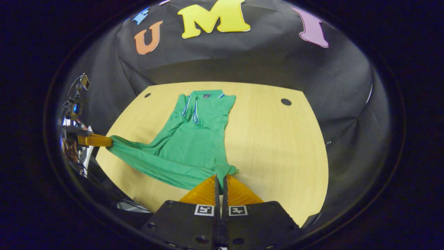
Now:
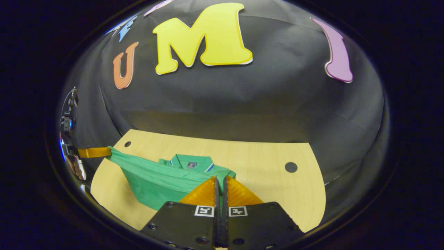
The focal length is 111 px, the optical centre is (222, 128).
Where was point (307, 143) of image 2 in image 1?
[301, 92]
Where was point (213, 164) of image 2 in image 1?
[223, 94]
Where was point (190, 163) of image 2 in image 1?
[206, 95]
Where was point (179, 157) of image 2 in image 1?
[197, 92]
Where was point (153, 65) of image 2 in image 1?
[179, 33]
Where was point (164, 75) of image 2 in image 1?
[189, 38]
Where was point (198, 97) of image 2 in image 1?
[215, 49]
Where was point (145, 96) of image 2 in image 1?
[171, 52]
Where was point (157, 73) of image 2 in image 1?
[183, 37]
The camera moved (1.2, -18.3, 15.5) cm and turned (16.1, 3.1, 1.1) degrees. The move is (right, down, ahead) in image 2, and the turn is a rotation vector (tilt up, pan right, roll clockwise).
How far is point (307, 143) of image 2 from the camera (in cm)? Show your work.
In image 1: (301, 92)
Lens distortion: too large to triangulate
Depth ≈ 41.7 cm
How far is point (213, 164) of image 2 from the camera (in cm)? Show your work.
In image 1: (223, 94)
Lens distortion: too large to triangulate
Depth ≈ 38.5 cm
